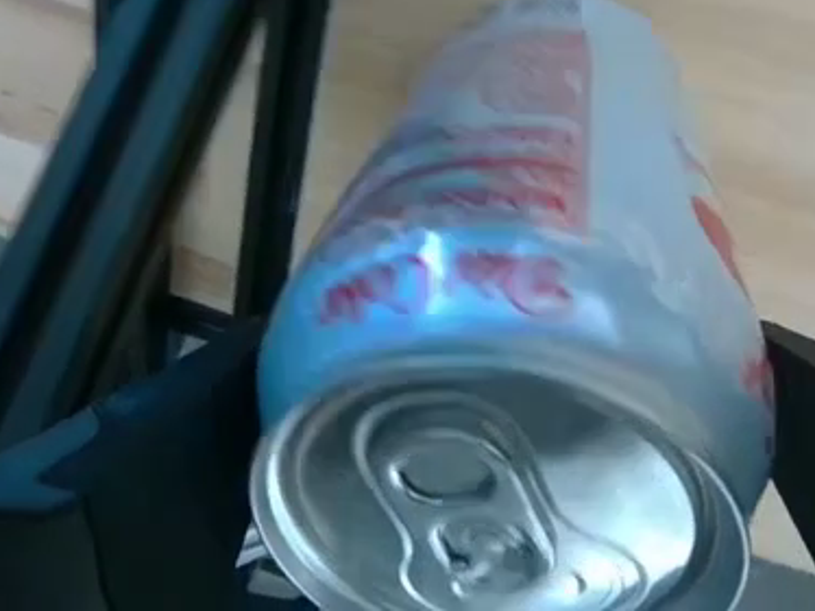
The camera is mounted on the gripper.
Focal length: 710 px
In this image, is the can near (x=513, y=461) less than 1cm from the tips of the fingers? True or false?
false
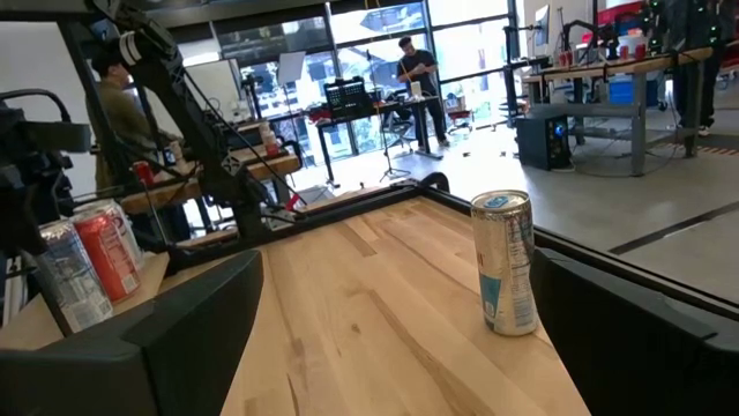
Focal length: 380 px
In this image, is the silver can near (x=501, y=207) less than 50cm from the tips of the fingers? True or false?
true
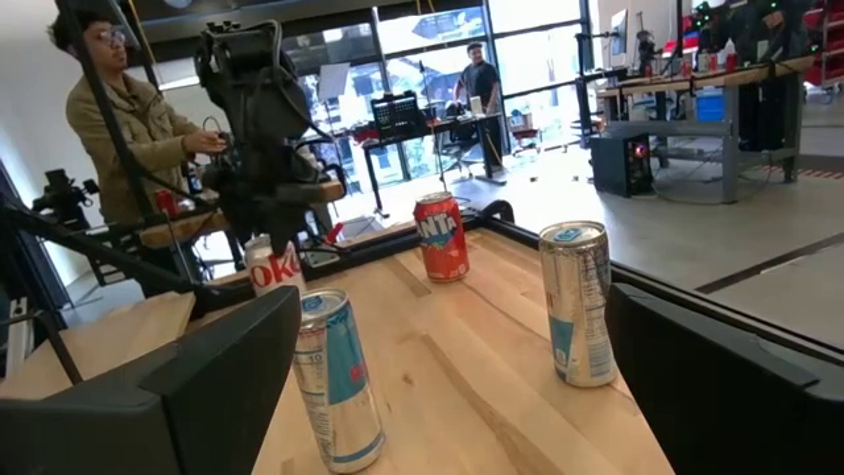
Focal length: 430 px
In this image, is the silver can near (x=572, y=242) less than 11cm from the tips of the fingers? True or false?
false
